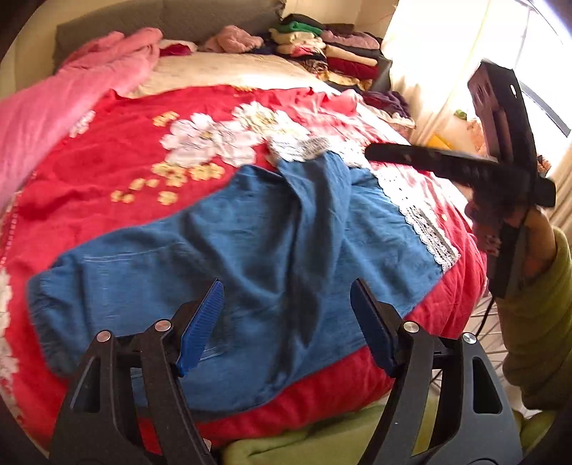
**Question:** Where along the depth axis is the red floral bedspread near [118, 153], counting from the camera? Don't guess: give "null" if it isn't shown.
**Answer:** 25.0 centimetres.

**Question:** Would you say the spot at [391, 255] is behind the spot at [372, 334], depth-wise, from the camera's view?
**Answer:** Yes.

